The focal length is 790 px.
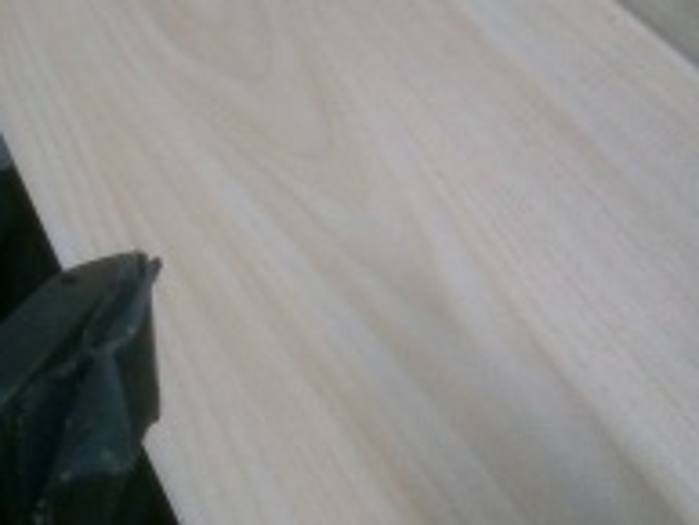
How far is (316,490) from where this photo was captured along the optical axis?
143 mm

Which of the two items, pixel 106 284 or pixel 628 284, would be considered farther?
pixel 628 284

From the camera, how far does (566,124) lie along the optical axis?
165 millimetres

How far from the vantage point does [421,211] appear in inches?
6.44

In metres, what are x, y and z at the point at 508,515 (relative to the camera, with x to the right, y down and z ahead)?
(0.027, 0.043, 0.134)

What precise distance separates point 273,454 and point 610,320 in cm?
6.7

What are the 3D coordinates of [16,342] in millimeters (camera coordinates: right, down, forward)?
(-31, 7, 75)

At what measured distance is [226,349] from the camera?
0.525 feet

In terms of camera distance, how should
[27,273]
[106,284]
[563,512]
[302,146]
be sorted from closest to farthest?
[106,284], [563,512], [302,146], [27,273]

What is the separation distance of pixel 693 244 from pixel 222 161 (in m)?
0.102

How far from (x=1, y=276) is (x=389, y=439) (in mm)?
210

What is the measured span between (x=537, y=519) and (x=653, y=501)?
0.063 feet

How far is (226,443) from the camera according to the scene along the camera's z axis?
0.151 m

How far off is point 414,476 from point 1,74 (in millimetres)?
155

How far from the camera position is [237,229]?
172mm

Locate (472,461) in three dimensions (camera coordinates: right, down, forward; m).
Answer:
(0.022, 0.035, 0.139)

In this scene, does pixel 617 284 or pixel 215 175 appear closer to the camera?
pixel 617 284

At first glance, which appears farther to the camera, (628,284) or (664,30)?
(664,30)

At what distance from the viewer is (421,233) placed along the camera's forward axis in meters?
0.162

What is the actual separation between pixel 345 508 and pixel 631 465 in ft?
0.164

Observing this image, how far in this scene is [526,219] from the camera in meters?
0.158

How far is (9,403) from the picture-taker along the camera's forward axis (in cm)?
6.4

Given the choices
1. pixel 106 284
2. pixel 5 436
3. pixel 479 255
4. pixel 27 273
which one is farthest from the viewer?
pixel 27 273
